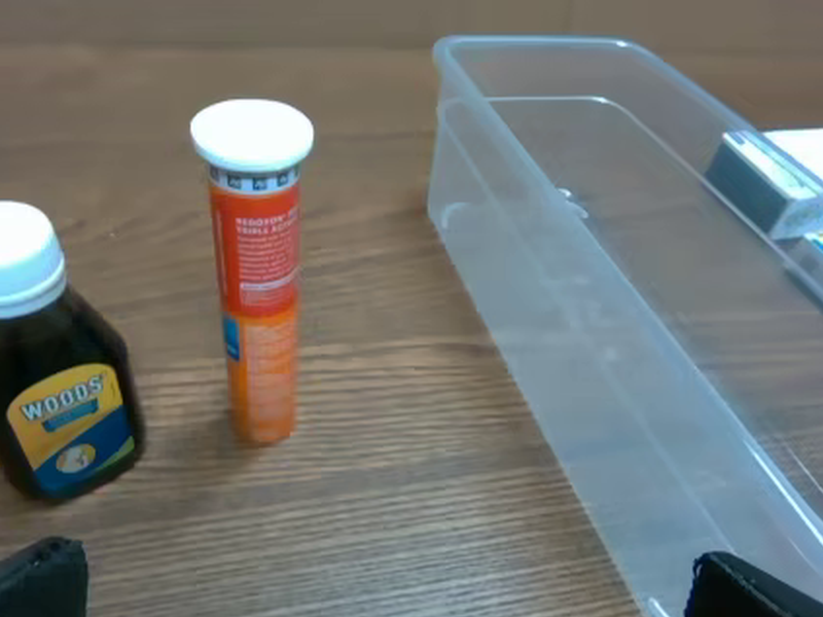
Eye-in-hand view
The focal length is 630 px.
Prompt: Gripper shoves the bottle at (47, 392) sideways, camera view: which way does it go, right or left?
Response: left

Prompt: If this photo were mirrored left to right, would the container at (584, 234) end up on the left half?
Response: yes

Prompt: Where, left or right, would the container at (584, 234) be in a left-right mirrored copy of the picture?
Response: left

